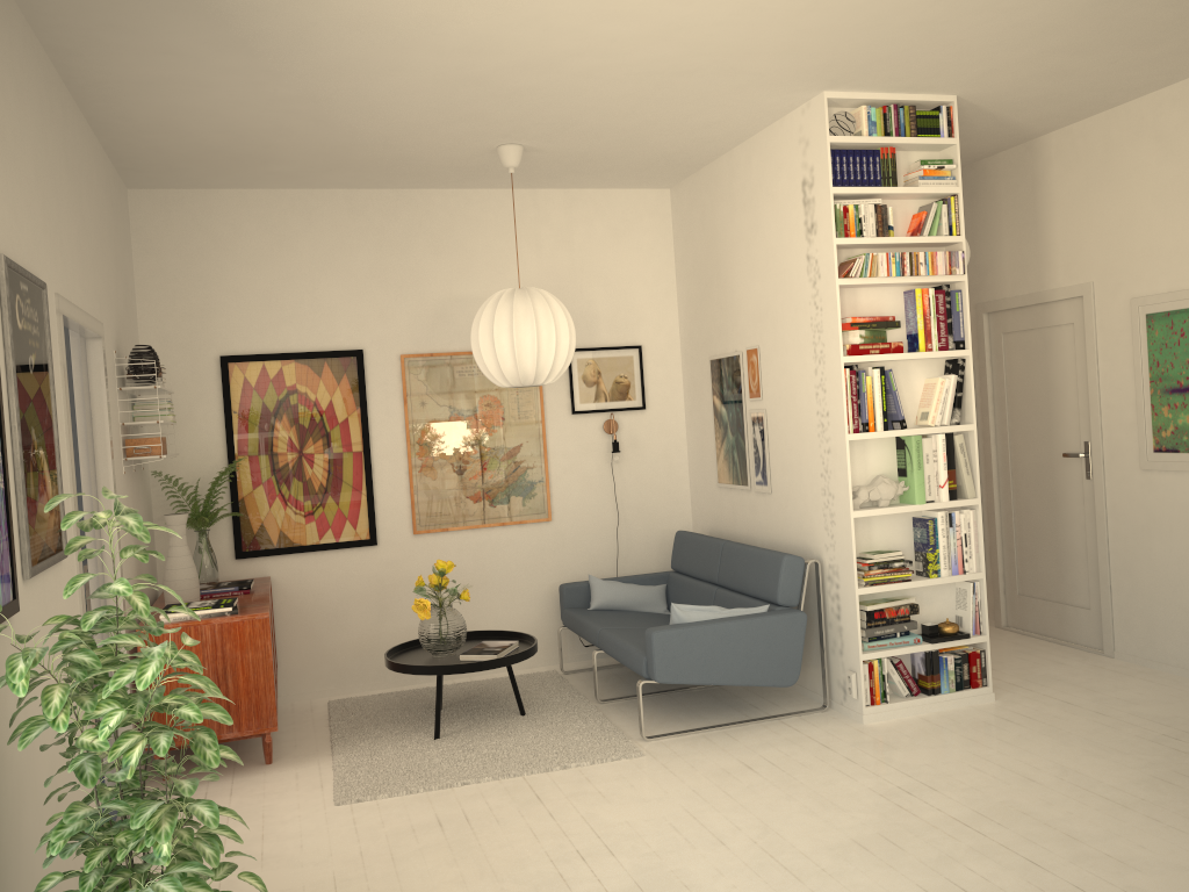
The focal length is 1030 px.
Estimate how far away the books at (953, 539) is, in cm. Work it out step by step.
Edges: (950, 511), (957, 575)
Actual size ≈ 31.0 cm
Size in pixels = √((957 − 950)² + (575 − 511)²) = 64 px
Distance from the camera = focal length × actual size / size in pixels = 1030 × 31.0 / 64 = 498.9 cm
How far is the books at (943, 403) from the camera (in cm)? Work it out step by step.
Edges: (949, 374), (939, 426)
Actual size ≈ 25.3 cm
Size in pixels = √((949 − 939)² + (426 − 374)²) = 53 px
Distance from the camera = focal length × actual size / size in pixels = 1030 × 25.3 / 53 = 491.7 cm
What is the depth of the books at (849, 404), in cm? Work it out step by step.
Edges: (847, 366), (851, 433)
Actual size ≈ 31.7 cm
Size in pixels = √((851 − 847)² + (433 − 366)²) = 67 px
Distance from the camera = focal length × actual size / size in pixels = 1030 × 31.7 / 67 = 487.3 cm
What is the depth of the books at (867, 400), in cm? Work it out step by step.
Edges: (867, 369), (867, 431)
Actual size ≈ 29.6 cm
Size in pixels = 431 − 369 = 62 px
Distance from the camera = focal length × actual size / size in pixels = 1030 × 29.6 / 62 = 491.7 cm
